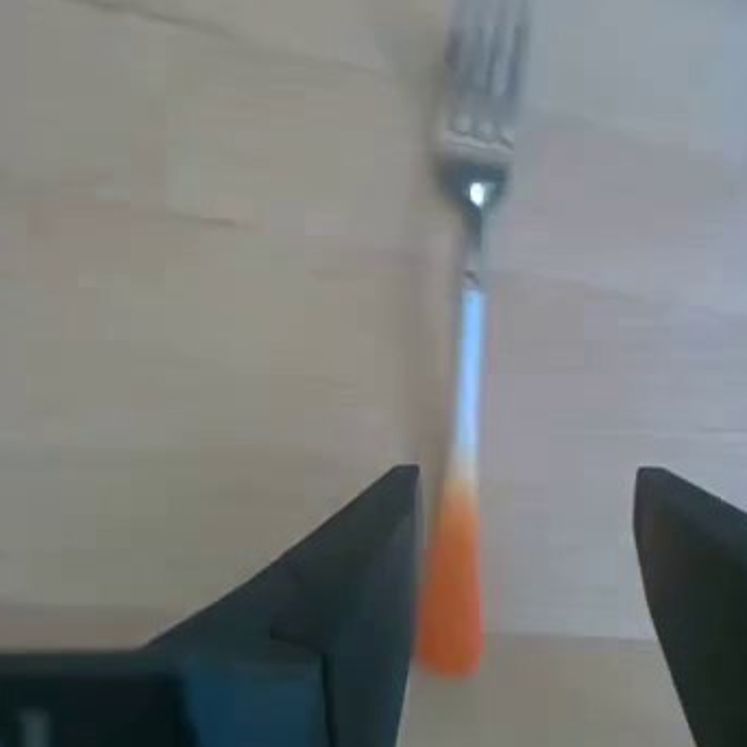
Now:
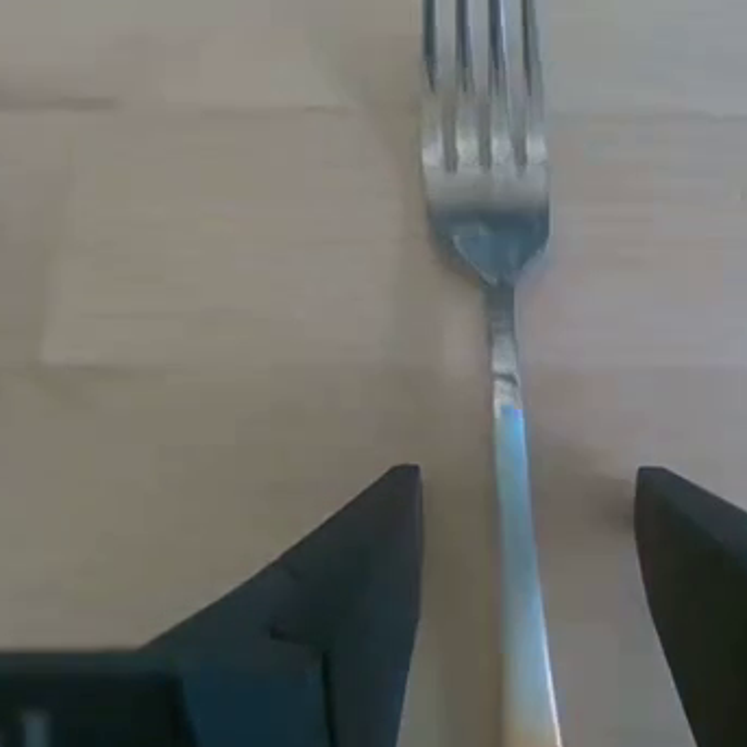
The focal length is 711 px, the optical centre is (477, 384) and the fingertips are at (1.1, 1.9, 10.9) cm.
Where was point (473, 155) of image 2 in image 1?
[468, 127]
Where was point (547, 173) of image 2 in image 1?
[513, 150]
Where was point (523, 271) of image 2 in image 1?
[492, 207]
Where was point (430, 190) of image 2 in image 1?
[438, 141]
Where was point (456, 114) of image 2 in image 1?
[464, 94]
